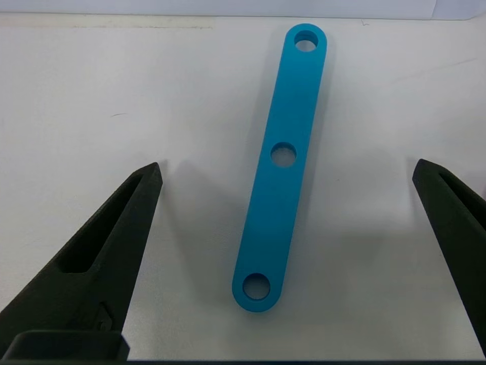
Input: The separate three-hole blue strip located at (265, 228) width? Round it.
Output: Roughly 2 centimeters.
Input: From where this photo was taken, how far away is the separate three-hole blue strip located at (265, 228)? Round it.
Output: Estimated at 12 centimeters.
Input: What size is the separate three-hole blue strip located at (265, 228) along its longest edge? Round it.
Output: 12 centimeters end to end.
